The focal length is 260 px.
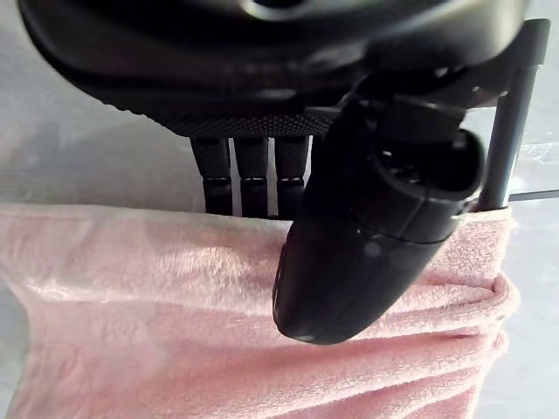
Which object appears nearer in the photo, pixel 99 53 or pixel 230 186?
pixel 99 53

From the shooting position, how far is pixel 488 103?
0.147 meters

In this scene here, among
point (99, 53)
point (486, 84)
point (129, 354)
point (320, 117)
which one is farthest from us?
point (129, 354)

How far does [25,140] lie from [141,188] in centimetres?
9.0

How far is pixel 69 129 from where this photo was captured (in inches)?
7.36

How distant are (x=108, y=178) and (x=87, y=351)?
0.122 metres

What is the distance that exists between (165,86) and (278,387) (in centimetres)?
15.3

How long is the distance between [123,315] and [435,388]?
0.634 ft

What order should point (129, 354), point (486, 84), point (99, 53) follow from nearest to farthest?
point (99, 53) < point (486, 84) < point (129, 354)

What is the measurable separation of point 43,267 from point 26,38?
0.149 meters

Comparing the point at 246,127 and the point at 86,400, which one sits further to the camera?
the point at 86,400

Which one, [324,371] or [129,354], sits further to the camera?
[129,354]

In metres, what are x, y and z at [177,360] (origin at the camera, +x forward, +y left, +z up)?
(0.169, 0.072, -0.089)

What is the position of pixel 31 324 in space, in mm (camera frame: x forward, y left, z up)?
(188, 186, -74)

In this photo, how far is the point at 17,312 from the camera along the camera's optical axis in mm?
216

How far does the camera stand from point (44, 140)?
0.622ft

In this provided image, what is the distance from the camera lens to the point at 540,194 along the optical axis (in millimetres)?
203

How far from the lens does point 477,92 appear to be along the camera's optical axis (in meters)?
0.132

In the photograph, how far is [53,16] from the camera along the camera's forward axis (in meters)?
0.039

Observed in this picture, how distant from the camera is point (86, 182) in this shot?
0.638 ft

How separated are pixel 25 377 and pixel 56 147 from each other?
17.2cm

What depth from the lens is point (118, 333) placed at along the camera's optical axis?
177mm

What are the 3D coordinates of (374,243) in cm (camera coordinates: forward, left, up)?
(5.5, -1.7, -0.5)
